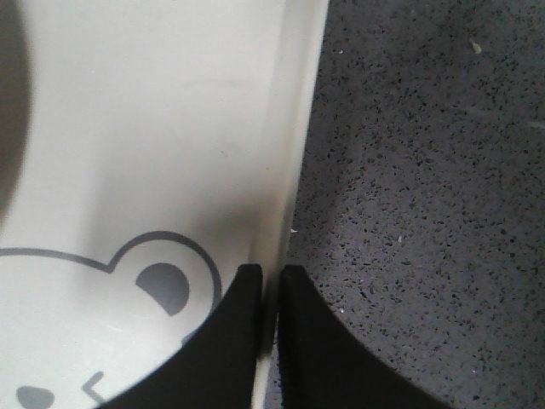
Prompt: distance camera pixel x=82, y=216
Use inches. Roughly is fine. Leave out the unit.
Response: 5

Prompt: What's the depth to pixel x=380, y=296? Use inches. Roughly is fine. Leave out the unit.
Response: 9

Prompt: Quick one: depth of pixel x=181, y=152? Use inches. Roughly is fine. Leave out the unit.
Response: 5

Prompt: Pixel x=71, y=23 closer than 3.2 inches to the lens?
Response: no

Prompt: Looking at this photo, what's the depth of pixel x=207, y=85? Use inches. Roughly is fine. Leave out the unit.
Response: 5

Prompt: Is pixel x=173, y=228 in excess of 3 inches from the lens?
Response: yes

